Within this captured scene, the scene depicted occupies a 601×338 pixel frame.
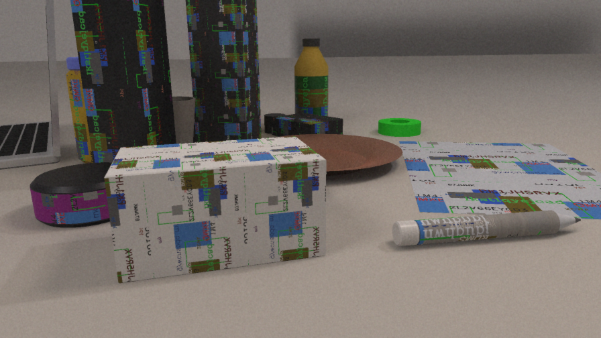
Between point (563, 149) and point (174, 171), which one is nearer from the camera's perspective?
point (174, 171)

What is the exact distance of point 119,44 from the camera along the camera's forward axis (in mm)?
455

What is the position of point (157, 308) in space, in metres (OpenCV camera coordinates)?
(-0.080, 0.078, 0.252)

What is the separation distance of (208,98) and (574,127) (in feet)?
2.01

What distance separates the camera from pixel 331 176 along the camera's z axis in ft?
1.64

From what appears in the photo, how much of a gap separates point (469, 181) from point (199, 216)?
0.31 meters

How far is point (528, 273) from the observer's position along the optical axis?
285mm

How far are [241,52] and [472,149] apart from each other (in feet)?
1.10

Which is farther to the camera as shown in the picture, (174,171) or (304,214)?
(304,214)

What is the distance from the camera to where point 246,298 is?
0.26 m

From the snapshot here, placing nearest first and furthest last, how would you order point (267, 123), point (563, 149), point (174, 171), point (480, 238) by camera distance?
point (174, 171) < point (480, 238) < point (563, 149) < point (267, 123)

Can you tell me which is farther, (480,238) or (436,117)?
(436,117)

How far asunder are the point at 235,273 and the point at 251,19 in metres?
0.41

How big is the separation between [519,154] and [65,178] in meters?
0.53

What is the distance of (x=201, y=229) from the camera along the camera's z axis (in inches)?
11.17

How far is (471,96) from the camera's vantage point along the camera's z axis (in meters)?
1.22

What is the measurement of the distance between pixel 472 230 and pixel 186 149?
0.704 feet

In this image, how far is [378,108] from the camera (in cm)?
101.6

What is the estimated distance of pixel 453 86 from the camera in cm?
150.4

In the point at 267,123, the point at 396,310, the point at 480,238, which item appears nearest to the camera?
the point at 396,310

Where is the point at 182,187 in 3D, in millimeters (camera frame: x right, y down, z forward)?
(-72, 11, 274)

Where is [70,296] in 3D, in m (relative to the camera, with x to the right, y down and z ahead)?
(-0.136, 0.075, 0.265)

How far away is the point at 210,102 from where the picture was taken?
597mm
